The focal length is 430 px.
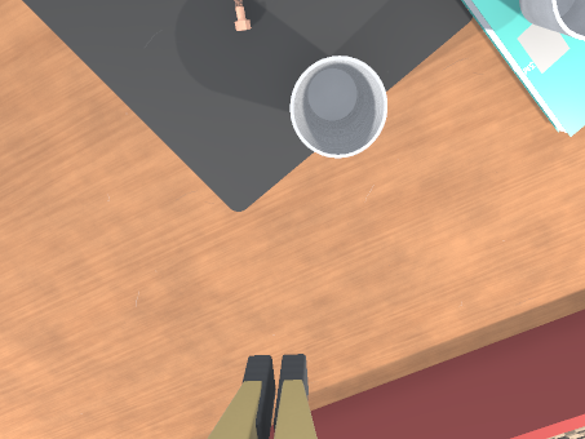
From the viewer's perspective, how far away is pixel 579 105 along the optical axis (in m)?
0.424

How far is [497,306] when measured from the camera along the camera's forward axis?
1.801ft

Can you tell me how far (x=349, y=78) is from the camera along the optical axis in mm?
445

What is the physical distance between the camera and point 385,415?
0.558 m

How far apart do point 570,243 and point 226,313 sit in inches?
17.69

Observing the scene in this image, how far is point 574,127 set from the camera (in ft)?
1.418

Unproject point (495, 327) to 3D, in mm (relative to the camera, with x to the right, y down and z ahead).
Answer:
(284, 151, 562)

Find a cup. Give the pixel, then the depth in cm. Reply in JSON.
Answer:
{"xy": [338, 106], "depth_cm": 45.6}

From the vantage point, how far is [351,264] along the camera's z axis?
1.743 ft

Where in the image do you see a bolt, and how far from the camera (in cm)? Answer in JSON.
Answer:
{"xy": [240, 10], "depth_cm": 42.2}

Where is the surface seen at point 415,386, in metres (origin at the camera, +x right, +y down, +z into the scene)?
(0.176, 0.238, 0.575)

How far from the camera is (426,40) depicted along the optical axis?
433mm

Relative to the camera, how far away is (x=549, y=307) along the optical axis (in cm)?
54.7

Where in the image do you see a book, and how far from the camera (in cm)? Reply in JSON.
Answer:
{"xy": [563, 61], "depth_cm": 41.0}
